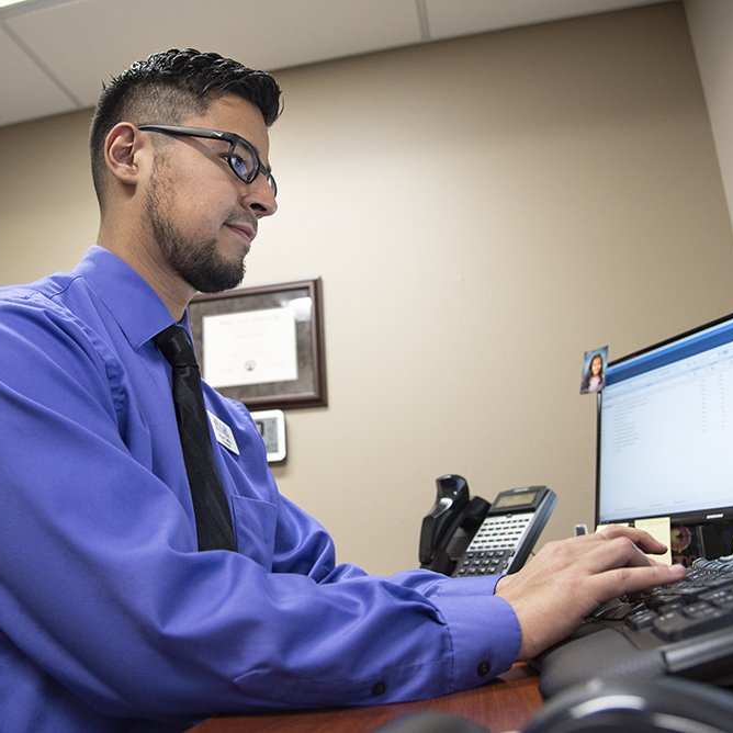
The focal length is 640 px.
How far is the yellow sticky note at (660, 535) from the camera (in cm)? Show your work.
Opposite edges: (667, 517), (667, 565)
Real size ≈ 8.0 cm
Size in pixels = 565 - 517 = 48 px
Depth = focal length * real size / size in pixels = 640 * 8.0 / 48 = 106.7 cm
